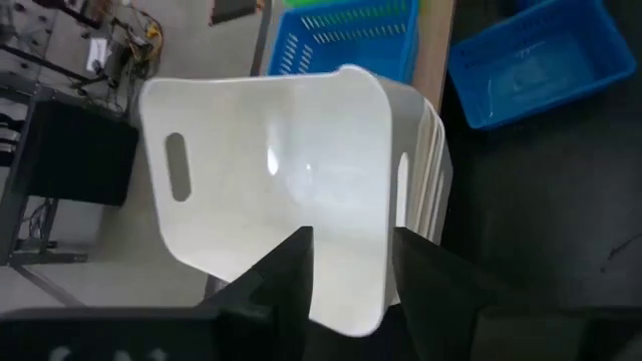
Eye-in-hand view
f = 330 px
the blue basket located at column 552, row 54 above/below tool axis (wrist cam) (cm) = up 7.0
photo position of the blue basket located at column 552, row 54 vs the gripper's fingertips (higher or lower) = higher
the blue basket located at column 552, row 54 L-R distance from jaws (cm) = right 27.8
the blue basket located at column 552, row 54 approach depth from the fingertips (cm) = 34.3
